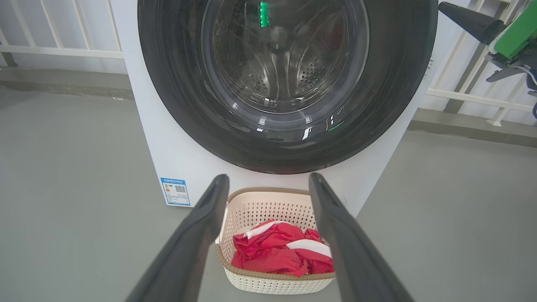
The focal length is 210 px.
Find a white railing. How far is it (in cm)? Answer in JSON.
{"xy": [58, 50], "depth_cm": 104.1}
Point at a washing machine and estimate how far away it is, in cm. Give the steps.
Position in the image: (280, 83)
Edge pixels: (137, 107), (416, 107)
Size in pixels = 416 − 137 = 279 px
Physical size ≈ 55.7 cm
Distance = focal length × physical size ÷ size in pixels = 210 × 55.7 ÷ 279 = 41.9 cm
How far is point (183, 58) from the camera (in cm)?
33.9
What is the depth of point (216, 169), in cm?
50.1
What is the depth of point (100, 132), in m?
0.86
